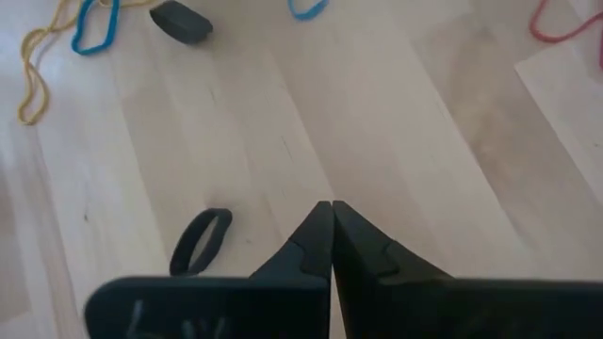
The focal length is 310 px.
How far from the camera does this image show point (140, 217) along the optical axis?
9.80 inches

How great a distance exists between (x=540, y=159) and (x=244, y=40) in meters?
0.224

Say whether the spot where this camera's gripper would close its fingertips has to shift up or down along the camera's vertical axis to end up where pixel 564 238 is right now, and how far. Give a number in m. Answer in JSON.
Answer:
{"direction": "down", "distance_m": 0.023}

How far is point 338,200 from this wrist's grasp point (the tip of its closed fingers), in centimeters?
10.4

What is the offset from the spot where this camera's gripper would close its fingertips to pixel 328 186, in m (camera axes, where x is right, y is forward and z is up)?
(0.009, 0.106, 0.006)

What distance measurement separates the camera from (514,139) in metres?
0.191

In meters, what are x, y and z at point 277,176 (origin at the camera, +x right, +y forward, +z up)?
(-0.017, 0.225, -0.006)

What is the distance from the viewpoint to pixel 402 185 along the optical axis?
203mm

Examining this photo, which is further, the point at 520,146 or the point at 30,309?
the point at 30,309

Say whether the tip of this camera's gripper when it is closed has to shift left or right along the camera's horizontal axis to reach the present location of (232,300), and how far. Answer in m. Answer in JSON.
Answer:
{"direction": "left", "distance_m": 0.018}

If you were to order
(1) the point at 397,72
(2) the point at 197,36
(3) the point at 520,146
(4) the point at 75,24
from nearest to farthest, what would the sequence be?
(3) the point at 520,146, (1) the point at 397,72, (2) the point at 197,36, (4) the point at 75,24

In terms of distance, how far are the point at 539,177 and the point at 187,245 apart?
23.2 centimetres

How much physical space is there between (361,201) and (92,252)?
22.6 cm

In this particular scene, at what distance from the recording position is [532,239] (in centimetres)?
18.1

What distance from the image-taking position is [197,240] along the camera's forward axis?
218 mm

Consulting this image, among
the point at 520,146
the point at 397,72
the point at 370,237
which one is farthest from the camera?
the point at 397,72

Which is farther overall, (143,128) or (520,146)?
(143,128)

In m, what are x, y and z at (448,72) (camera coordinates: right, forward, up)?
(0.100, 0.206, 0.065)

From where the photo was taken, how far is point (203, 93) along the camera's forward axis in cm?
25.0

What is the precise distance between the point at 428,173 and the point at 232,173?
140 millimetres

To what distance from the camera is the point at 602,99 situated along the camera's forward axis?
18.2cm

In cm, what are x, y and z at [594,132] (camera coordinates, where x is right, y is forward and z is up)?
(17.5, 18.1, 2.2)

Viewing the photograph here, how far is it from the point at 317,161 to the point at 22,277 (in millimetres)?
284

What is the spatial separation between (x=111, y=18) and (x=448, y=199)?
32.5 cm

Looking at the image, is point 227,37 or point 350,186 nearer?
point 350,186

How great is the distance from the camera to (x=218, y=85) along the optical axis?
24.8 cm

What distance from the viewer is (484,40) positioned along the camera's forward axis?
0.203 meters
